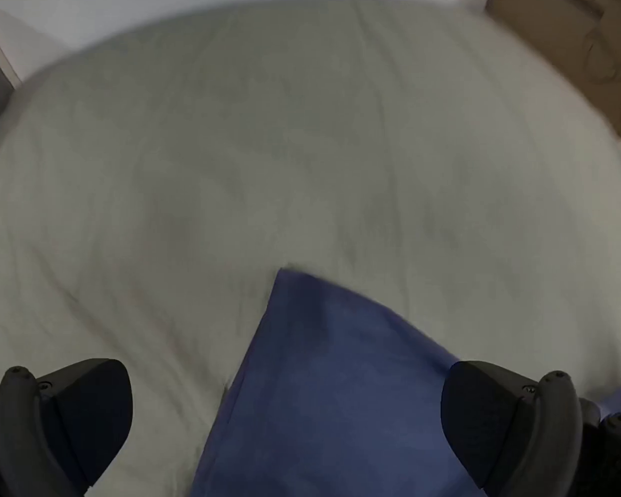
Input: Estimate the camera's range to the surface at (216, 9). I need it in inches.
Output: 18.4 inches from the camera.
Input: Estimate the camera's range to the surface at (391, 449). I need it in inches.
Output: 5.8 inches from the camera.
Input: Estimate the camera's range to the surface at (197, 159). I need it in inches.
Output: 9.8 inches from the camera.
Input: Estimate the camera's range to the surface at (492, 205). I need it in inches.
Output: 9.1 inches from the camera.
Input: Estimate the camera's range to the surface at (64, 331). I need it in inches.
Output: 6.7 inches from the camera.
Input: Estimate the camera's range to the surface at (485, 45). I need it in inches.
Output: 16.1 inches from the camera.
